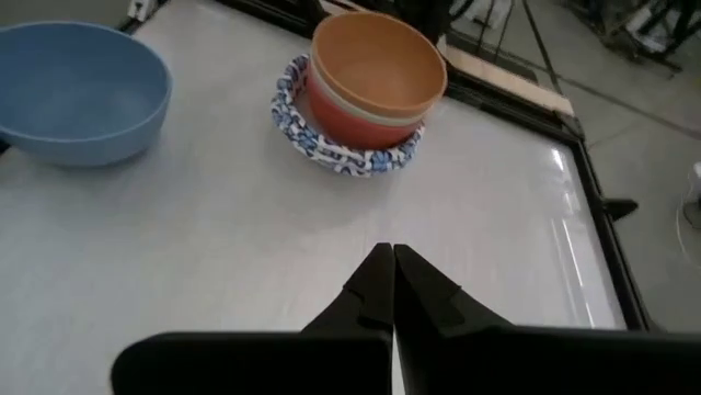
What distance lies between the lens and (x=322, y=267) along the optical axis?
38.3cm

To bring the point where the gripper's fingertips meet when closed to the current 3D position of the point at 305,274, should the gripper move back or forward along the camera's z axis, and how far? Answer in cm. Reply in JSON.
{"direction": "forward", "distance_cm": 26.2}

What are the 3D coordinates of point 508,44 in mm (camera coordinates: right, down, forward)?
(1268, -1278, 2885)

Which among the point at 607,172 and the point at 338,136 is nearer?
the point at 338,136

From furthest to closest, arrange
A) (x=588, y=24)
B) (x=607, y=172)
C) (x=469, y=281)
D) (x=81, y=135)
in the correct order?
1. (x=588, y=24)
2. (x=607, y=172)
3. (x=469, y=281)
4. (x=81, y=135)

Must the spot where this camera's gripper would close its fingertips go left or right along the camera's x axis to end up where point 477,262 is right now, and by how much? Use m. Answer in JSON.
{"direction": "right", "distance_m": 0.149}

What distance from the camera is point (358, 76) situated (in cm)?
42.5

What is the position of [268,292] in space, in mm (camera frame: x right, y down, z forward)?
(-84, 91, 348)

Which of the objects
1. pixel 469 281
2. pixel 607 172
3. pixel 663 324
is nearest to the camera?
pixel 469 281

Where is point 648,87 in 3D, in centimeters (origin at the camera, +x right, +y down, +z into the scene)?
(276.9, -106.1, 329.0)

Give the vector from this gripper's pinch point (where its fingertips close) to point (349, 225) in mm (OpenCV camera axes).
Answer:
(-16, 12, 313)

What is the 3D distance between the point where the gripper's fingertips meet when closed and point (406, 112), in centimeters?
27.3

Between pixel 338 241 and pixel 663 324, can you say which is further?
pixel 663 324

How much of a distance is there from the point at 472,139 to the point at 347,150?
0.289 m

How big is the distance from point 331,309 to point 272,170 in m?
0.370

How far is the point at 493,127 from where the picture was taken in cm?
61.2

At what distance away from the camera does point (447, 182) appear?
0.508 m

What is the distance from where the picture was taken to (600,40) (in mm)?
3582

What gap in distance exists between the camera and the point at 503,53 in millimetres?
2752

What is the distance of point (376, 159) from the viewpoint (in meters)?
0.383

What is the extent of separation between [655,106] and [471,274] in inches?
147.26

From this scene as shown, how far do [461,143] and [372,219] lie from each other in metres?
0.225

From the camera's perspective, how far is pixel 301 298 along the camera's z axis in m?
0.356

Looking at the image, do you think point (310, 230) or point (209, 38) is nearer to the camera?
point (310, 230)

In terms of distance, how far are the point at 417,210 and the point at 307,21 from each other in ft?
1.143

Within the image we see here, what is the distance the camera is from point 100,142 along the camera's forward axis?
28.7cm

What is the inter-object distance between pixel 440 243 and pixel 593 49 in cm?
396.0
